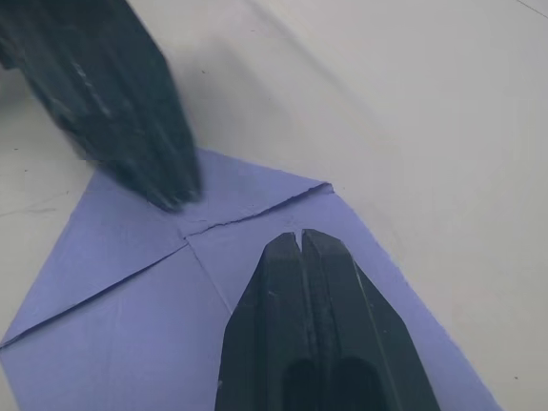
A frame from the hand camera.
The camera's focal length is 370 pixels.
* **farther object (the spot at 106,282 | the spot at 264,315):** the spot at 106,282
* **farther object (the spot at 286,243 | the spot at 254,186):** the spot at 254,186
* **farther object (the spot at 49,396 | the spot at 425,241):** the spot at 425,241
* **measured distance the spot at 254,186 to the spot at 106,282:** 5 cm
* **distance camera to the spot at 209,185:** 11 cm
